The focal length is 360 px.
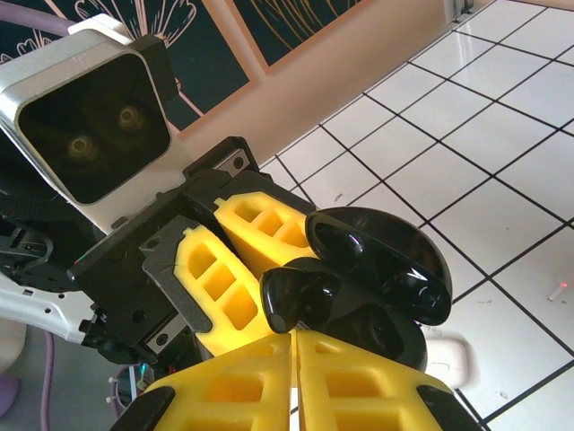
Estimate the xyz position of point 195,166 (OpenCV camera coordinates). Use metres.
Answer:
(-0.039, -0.023, 0.153)

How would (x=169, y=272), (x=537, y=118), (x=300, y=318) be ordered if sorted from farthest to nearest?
(x=537, y=118)
(x=169, y=272)
(x=300, y=318)

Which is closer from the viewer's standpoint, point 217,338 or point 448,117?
point 217,338

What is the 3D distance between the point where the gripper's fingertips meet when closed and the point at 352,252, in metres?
0.033

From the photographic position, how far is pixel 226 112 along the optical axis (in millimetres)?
661

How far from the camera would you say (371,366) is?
0.229ft

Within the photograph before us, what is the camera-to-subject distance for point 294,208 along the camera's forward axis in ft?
0.430

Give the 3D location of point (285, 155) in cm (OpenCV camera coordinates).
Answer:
(-0.2, -11.7, 65.5)

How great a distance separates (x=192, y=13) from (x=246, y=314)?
0.575m

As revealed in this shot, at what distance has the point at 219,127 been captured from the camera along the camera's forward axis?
67.1 cm

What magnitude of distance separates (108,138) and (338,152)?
50.6 centimetres

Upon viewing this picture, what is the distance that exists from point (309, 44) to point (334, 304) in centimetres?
65.0

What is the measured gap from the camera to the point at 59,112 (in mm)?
103

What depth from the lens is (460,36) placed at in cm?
63.1

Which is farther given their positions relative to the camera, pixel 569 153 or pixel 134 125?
pixel 569 153

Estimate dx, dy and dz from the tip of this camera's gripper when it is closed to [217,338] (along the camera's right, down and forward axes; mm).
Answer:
(-22, 0, 10)

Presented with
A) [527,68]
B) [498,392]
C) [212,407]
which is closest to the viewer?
[212,407]

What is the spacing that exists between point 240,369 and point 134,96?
96 mm

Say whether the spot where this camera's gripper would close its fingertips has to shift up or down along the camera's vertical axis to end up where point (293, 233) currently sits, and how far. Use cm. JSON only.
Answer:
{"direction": "up", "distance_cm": 2.9}

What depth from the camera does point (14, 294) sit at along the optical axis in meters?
0.352

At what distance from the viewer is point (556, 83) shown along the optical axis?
48.0 centimetres

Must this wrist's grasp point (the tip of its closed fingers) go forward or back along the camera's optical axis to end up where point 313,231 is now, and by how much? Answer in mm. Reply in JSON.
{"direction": "forward", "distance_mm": 23}

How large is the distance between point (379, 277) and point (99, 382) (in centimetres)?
58.1

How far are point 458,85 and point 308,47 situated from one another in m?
0.272

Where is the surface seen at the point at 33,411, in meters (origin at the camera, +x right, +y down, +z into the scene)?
(-0.401, 0.304, 0.556)

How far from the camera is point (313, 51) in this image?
659mm

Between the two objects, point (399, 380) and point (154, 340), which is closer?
point (399, 380)
